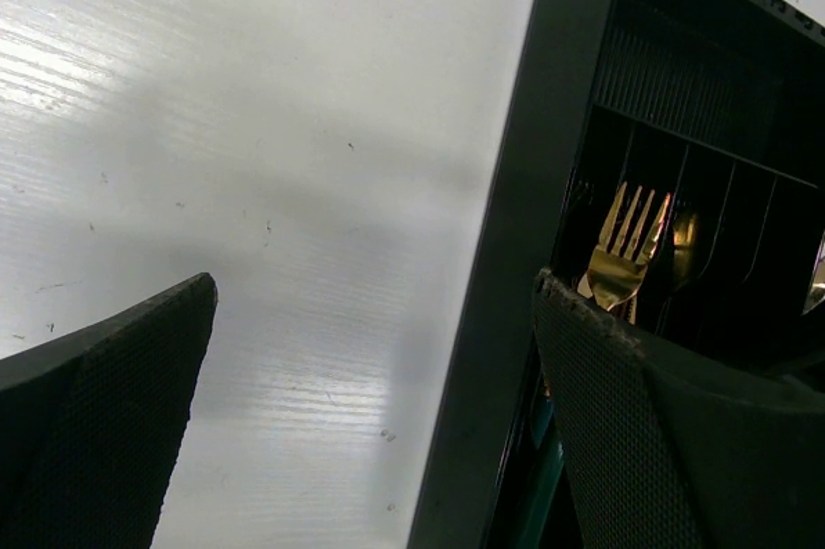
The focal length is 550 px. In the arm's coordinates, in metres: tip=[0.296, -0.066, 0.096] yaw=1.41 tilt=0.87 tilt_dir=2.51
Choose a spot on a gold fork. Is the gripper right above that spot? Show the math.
Gold fork: at (619, 262)
Going straight down, the gripper lands at: (280, 237)
Gap right in the image ≈ 0.163 m
Gap up in the image ≈ -0.019 m
Image right, in the arm's axes = (cos(yaw), sin(yaw)) = (cos(1.41), sin(1.41)) = (0.160, 0.987)
Image up, in the arm's axes = (-sin(yaw), cos(yaw)) = (-0.987, 0.160)
Move = gap right × image right + gap up × image up = 0.163 × (0.160, 0.987) + (-0.019) × (-0.987, 0.160) = (0.045, 0.158) m
Target = tip + move = (0.296, -0.066) + (0.045, 0.158) = (0.341, 0.092) m
Length of the move = √(0.045² + 0.158²) = 0.164 m
Lined up (within 0.02 m)? 0.164 ≥ 0.02, so no
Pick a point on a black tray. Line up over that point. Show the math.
Black tray: at (672, 78)
Going straight down, the gripper lands at: (280, 237)
Gap right in the image ≈ 0.226 m
Gap up in the image ≈ 0.078 m
Image right, in the arm's axes = (cos(yaw), sin(yaw)) = (cos(1.41), sin(1.41)) = (0.160, 0.987)
Image up, in the arm's axes = (-sin(yaw), cos(yaw)) = (-0.987, 0.160)
Move = gap right × image right + gap up × image up = 0.226 × (0.160, 0.987) + 0.078 × (-0.987, 0.160) = (-0.041, 0.236) m
Target = tip + move = (0.296, -0.066) + (-0.041, 0.236) = (0.255, 0.170) m
Length of the move = √((-0.041)² + 0.236²) = 0.240 m
Already lined up (within 0.02 m)? 0.240 ≥ 0.02, so no
